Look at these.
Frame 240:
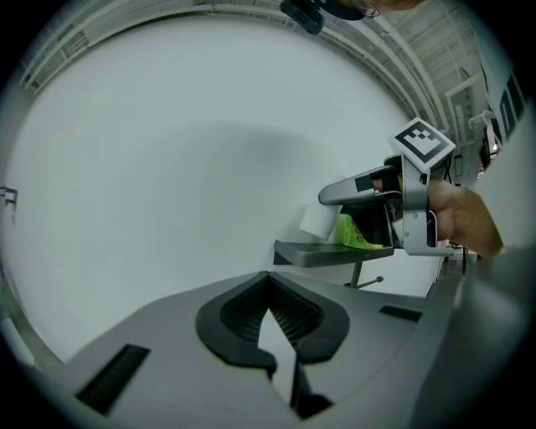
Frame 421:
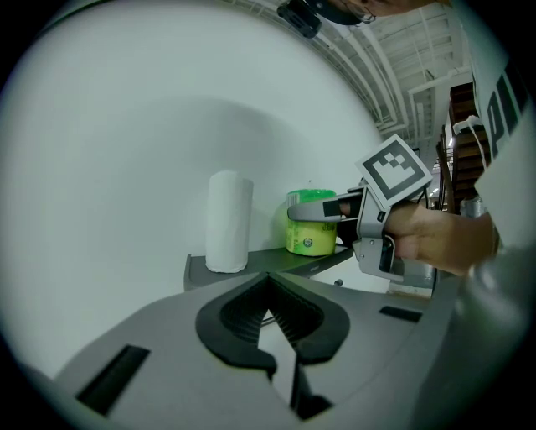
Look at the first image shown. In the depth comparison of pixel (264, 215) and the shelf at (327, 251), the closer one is the shelf at (327, 251).
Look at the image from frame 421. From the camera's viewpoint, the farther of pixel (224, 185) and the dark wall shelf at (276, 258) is the dark wall shelf at (276, 258).
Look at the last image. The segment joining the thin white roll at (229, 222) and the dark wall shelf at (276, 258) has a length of 8.8 cm.
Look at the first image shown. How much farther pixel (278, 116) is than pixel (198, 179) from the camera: 4.8 cm.
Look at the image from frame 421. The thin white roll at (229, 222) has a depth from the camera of 12.3 cm.
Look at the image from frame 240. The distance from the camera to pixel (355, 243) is 22.9 cm.
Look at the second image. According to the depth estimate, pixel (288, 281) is 8.8 cm from the camera.
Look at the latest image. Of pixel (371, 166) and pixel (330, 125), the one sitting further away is pixel (330, 125).
